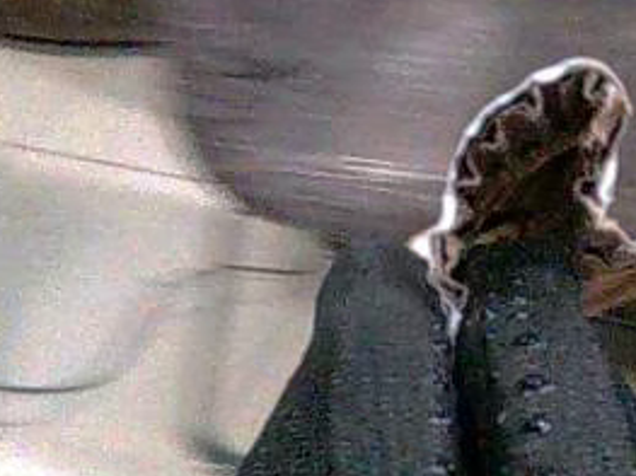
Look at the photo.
Operator: Check which of the spot at column 569, row 416 and the crinkled white-edged wrapper at column 564, row 153 is farther from the camera.
Robot: the crinkled white-edged wrapper at column 564, row 153
Operator: please estimate depth for the spot at column 487, row 351
Robot: 0.076 meters
Operator: Find the real distance, not the image one, between the spot at column 487, row 351 and the spot at column 8, row 431.
Robot: 1.097 meters
Operator: the depth at the spot at column 172, row 460?
Robot: 1.064 meters
